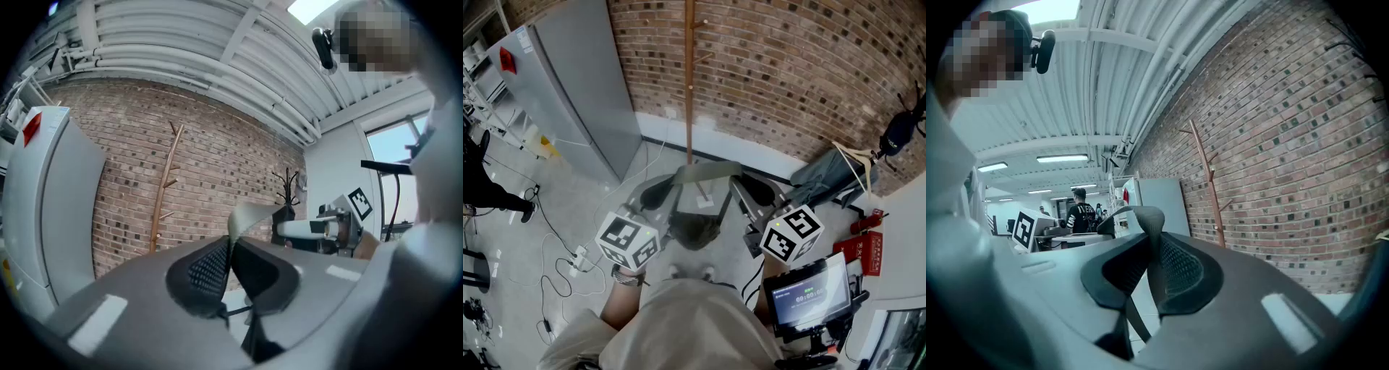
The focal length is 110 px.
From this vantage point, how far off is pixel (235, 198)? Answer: Pixel (235, 198) has a depth from the camera of 1.086 metres.
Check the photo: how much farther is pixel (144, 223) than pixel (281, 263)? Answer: The front-to-back separation from pixel (281, 263) back to pixel (144, 223) is 0.649 metres.
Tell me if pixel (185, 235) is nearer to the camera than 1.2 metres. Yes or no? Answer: Yes.
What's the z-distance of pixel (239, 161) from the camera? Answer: Pixel (239, 161) has a depth from the camera of 1.179 metres.
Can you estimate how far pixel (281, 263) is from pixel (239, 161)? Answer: As the crow flies, pixel (239, 161) to pixel (281, 263) is 1.165 metres.
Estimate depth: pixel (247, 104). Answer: The camera is separated from pixel (247, 104) by 1.206 metres.
